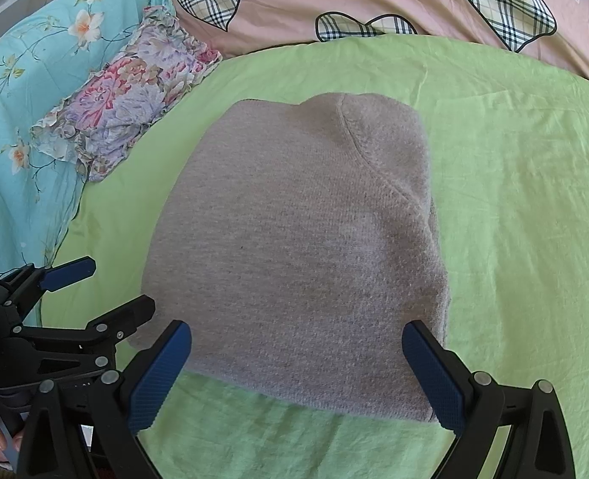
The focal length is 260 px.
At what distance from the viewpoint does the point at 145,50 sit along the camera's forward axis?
415 mm

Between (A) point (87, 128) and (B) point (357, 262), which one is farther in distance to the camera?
(A) point (87, 128)

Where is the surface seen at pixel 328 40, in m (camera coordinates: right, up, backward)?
(0.069, 0.409, -0.418)

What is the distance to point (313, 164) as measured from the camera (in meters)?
0.192

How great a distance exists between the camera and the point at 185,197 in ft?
0.657

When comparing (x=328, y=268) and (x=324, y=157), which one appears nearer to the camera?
(x=328, y=268)

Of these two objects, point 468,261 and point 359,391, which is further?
point 468,261

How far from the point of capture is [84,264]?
6.96 inches

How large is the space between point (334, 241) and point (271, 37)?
0.531 m

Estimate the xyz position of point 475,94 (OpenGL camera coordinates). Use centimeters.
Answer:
(24.8, 20.2, -25.5)

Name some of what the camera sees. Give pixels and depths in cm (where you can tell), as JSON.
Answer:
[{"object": "grey knitted garment", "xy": [299, 257], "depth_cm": 15.5}, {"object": "floral ruffled cloth", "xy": [124, 91], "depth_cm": 41.2}, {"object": "green sheet", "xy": [533, 223]}]

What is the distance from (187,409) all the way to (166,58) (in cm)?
67.8

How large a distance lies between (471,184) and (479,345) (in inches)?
5.94

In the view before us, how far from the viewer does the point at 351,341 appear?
0.442 feet

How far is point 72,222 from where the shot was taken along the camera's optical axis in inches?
14.57

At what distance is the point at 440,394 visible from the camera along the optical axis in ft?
0.221

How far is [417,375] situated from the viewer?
0.087 meters

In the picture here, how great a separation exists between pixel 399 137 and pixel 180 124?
405 mm
